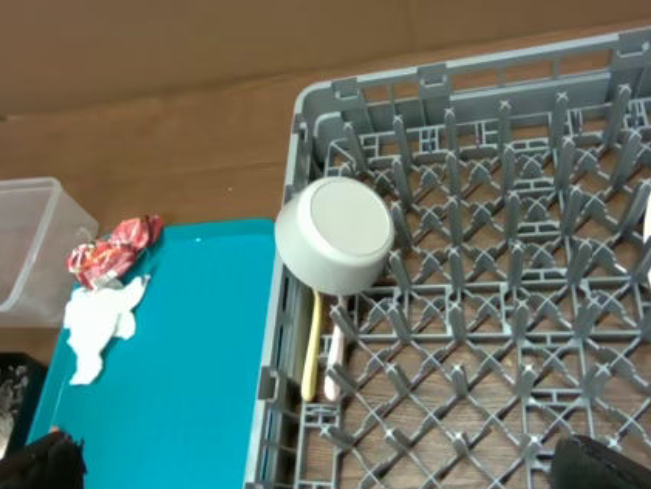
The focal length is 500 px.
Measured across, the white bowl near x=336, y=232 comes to eleven centimetres.
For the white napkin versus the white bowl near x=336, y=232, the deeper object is the white napkin.
